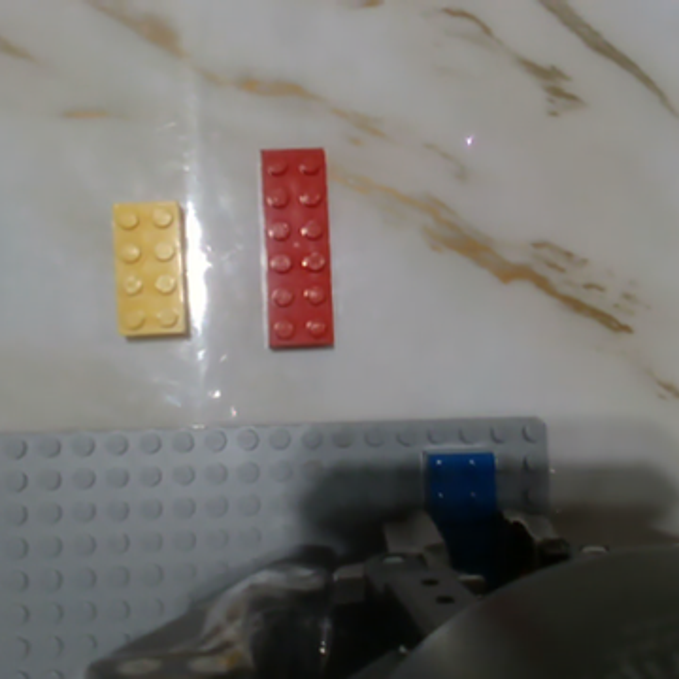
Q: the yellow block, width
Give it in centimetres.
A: 1.6
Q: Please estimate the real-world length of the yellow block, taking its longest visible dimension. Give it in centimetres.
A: 3.2
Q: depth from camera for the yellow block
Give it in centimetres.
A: 20.7
